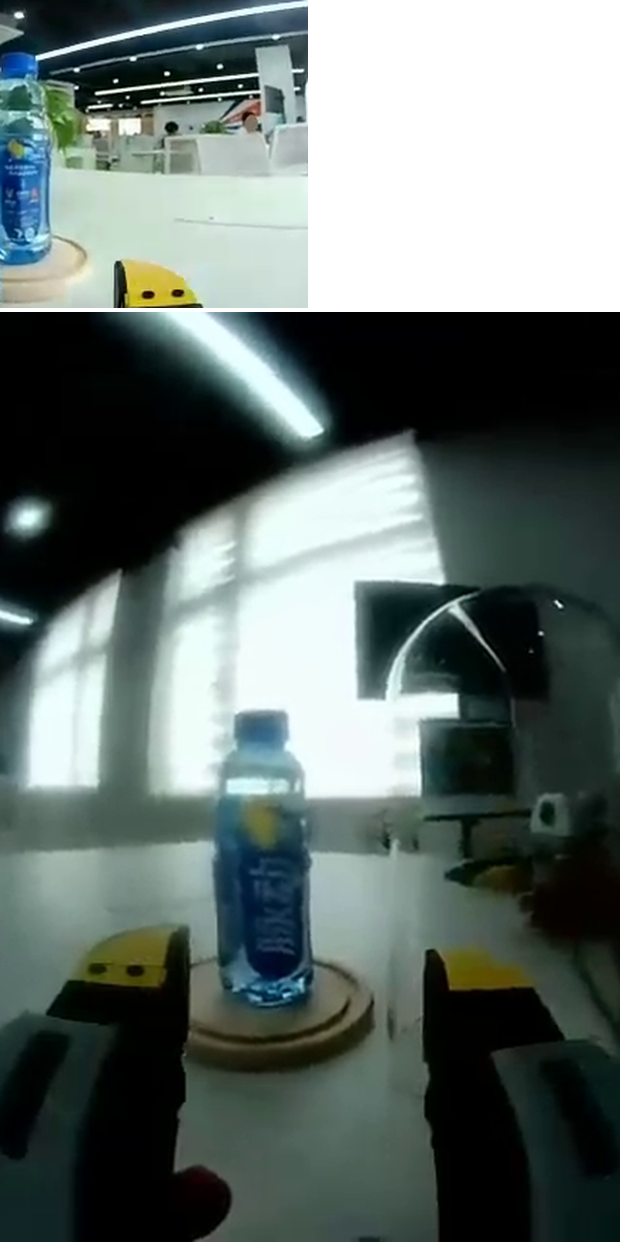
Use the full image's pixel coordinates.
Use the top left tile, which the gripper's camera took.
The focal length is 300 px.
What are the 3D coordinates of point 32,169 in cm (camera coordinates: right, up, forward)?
(-10.8, -1.5, 25.4)

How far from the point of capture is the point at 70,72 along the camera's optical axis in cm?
510.6

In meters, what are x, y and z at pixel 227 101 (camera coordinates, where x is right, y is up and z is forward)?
(1.491, 0.968, 5.836)

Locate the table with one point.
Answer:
[304, 264]

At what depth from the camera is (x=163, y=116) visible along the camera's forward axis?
560.5cm

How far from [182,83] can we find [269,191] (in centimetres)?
503.7

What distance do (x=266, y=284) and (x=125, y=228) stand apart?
256mm

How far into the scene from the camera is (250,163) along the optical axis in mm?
1571

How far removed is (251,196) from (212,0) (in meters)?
3.640

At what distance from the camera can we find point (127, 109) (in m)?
5.345

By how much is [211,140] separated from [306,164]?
1.082 meters

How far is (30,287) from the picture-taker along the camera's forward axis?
0.737 ft

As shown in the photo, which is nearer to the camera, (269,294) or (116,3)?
(269,294)

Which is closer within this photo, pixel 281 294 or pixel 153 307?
pixel 153 307

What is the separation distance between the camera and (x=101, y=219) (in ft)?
1.705

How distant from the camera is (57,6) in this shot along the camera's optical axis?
337.1cm

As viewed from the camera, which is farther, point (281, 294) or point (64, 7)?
point (64, 7)

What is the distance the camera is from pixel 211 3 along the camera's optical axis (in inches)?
145.75
